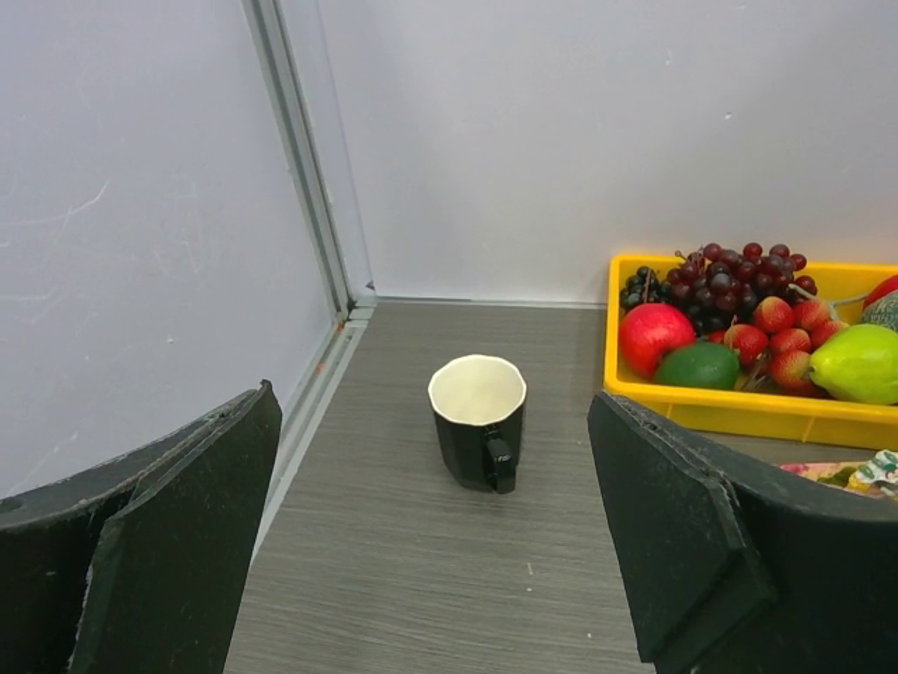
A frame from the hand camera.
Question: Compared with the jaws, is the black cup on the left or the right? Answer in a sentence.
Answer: Horizontally, the black cup is offset from the gripper to the right.

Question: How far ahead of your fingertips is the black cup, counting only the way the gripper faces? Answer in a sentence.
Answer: The approach-axis offset between the TCP and the black cup is 8 in.

